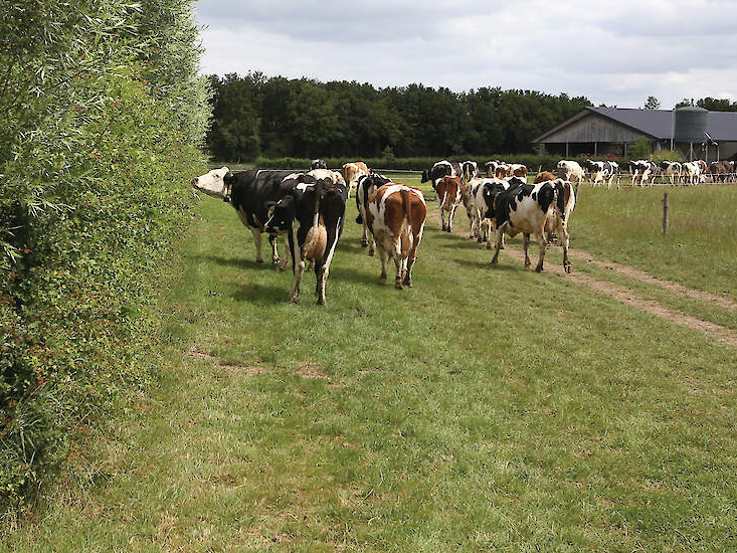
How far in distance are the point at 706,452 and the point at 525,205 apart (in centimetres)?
1109

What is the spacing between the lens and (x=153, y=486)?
588cm

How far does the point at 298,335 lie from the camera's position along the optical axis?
10574 mm

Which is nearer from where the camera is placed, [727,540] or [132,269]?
[727,540]

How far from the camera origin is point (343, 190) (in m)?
12.7

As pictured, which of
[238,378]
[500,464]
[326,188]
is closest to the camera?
[500,464]

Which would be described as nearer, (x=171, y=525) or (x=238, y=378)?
(x=171, y=525)

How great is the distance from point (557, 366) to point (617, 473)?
3.30m

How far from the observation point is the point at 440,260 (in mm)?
18632

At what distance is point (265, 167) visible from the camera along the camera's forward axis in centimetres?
7140

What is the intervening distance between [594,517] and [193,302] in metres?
7.64

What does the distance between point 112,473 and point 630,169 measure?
152 feet

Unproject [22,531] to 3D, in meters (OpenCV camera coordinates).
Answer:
(-2.34, 1.72, 4.82)

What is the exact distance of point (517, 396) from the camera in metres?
8.76

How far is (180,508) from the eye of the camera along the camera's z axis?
18.5 ft

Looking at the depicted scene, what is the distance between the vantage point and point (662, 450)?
23.9 feet

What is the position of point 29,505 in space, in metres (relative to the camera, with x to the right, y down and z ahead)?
(-2.40, 1.62, 5.05)

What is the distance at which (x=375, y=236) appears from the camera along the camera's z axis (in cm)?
1512

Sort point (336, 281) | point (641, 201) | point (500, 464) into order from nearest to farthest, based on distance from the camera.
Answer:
point (500, 464), point (336, 281), point (641, 201)

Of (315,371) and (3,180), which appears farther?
(315,371)

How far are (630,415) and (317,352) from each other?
13.6 ft

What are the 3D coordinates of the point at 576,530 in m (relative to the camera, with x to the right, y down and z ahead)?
(1.67, 2.03, 5.72)

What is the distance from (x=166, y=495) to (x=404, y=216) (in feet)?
30.8
